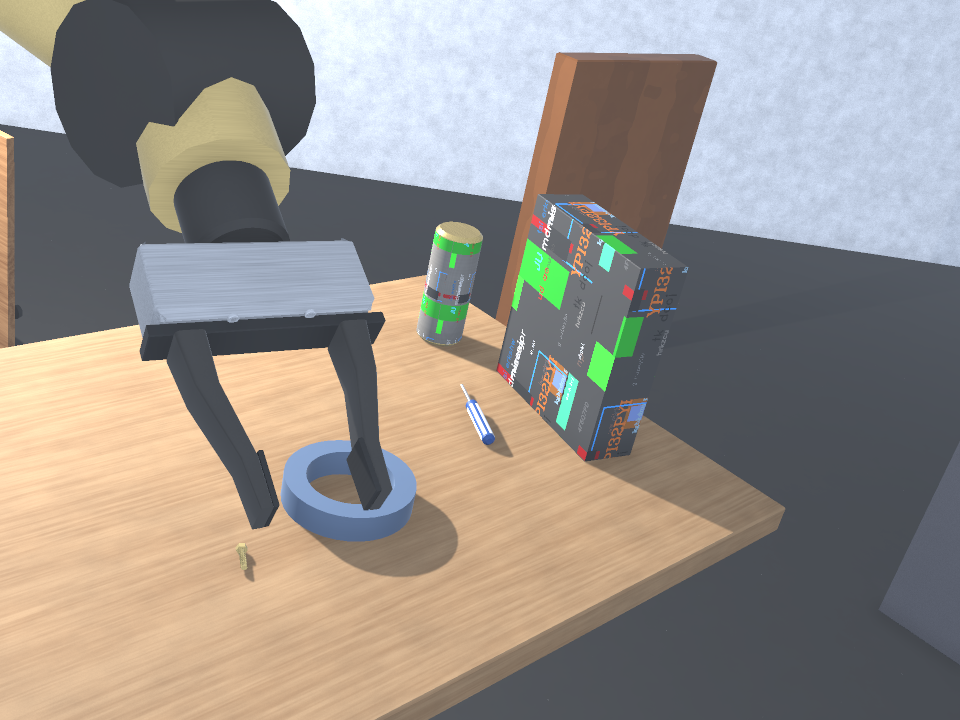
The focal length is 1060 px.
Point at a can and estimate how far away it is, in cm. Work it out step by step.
Location: (449, 283)
Edges: (437, 345), (461, 223)
Apparent span = √((461 - 437)² + (345 - 223)²) = 124 px
True span ≈ 14.0 cm
Depth = focal length · true span / apparent span = 1060 · 14.0 / 124 = 119.7 cm
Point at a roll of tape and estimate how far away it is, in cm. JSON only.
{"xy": [338, 513], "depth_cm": 85.0}
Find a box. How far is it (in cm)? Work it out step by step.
Location: (589, 323)
Edges: (551, 427), (617, 218)
Apparent span = √((617 - 551)² + (427 - 218)²) = 219 px
True span ≈ 22.2 cm
Depth = focal length · true span / apparent span = 1060 · 22.2 / 219 = 107.5 cm
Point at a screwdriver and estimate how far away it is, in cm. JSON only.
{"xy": [479, 420], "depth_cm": 104.7}
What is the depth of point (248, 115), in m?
0.482
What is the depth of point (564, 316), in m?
1.053
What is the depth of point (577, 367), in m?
1.040
